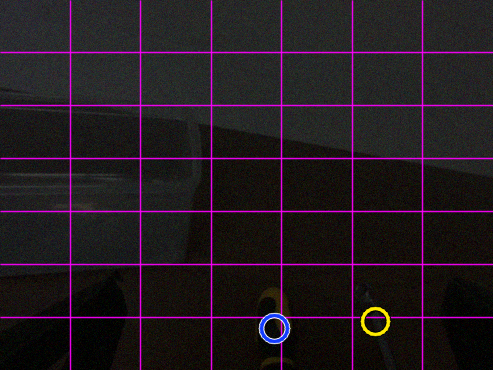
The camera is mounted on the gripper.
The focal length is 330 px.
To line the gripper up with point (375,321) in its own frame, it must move 16.9 cm down.
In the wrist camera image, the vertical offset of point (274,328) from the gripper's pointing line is 13.1 cm down.
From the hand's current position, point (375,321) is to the right.
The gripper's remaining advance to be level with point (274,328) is 11.0 cm.
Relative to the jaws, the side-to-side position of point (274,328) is 0.5 cm to the left.
